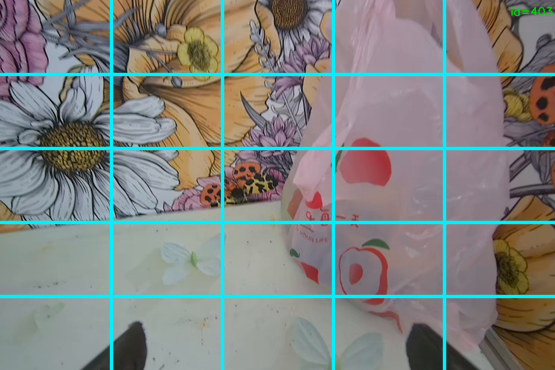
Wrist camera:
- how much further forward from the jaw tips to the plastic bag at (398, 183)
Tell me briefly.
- Around 14.7 cm forward.
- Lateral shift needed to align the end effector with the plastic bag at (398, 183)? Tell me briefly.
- That's 10.8 cm right.
